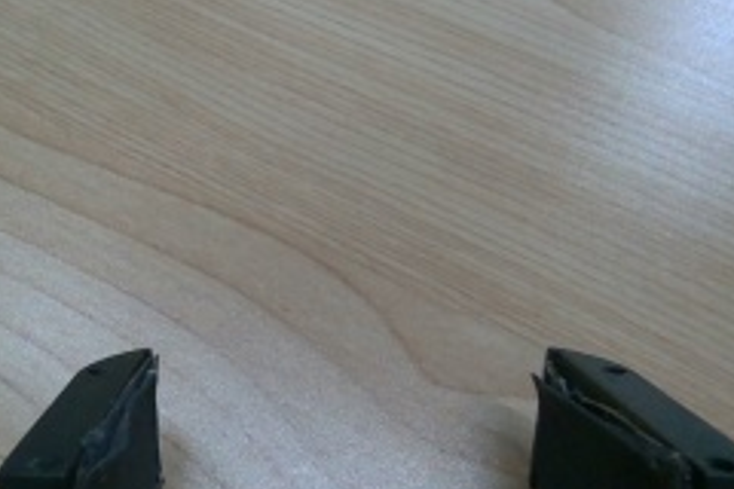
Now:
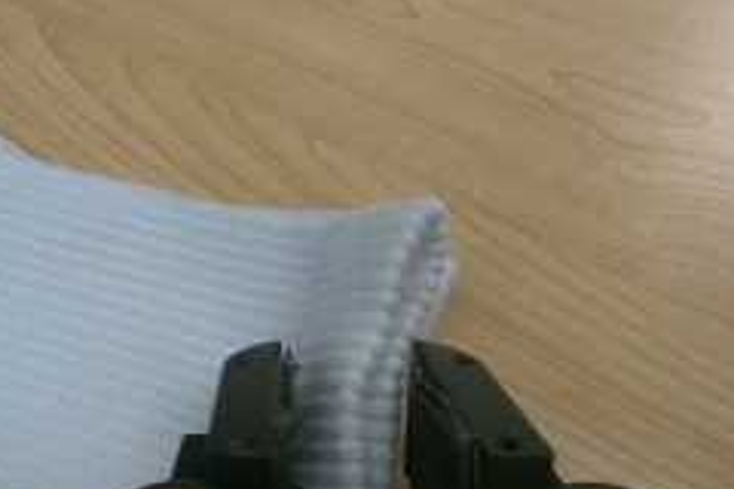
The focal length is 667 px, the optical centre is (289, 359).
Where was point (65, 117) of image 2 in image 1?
out of view
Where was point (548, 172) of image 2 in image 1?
out of view
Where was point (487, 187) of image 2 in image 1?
out of view
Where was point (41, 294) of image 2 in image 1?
out of view
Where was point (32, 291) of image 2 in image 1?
out of view
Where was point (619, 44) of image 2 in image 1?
out of view
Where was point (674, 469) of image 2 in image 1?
[414, 39]
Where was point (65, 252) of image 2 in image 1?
out of view
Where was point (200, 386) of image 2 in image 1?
out of view
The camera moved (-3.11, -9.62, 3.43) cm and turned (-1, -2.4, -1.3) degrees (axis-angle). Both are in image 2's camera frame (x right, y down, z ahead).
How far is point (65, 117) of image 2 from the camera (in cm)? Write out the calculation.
Match in image 1: out of view, so can't triangulate
Depth by eye ~ 15.9 cm
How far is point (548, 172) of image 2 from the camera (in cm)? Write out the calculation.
Match in image 1: out of view, so can't triangulate
Depth by eye ~ 14.7 cm
